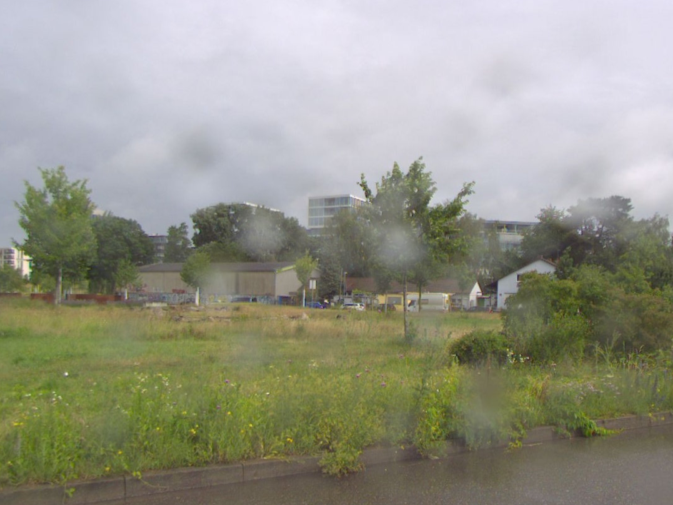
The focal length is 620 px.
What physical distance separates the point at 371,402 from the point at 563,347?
300 inches

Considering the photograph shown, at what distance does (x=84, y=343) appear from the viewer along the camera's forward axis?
45.8 ft

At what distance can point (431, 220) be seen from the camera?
1787cm

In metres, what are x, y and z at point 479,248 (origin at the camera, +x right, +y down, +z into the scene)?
(4.29, -0.10, 18.53)

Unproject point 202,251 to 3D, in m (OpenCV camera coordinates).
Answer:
(-15.53, -0.03, 71.57)

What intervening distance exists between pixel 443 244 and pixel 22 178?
1986 centimetres

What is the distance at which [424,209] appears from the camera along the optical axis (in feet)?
59.8

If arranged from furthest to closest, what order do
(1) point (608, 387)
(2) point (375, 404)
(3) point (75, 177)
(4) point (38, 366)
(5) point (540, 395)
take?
(3) point (75, 177) > (4) point (38, 366) > (1) point (608, 387) > (5) point (540, 395) > (2) point (375, 404)

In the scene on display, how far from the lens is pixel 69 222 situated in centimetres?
2893

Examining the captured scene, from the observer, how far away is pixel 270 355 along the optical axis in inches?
547

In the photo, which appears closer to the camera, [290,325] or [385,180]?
[385,180]

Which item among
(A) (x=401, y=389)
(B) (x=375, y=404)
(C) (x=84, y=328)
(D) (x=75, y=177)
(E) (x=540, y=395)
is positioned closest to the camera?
(B) (x=375, y=404)

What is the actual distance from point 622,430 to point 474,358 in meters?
4.05

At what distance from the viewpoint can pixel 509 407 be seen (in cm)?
714

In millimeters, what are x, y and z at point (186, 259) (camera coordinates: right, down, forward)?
(-17310, 765, 71210)

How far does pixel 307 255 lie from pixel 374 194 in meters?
52.4

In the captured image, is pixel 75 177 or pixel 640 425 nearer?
pixel 640 425

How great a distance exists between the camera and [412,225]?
55.1ft

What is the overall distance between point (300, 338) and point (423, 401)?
11914 mm

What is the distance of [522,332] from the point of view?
12.2m

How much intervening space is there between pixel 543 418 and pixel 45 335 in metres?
13.4

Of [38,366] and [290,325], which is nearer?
[38,366]

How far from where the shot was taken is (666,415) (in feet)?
28.4
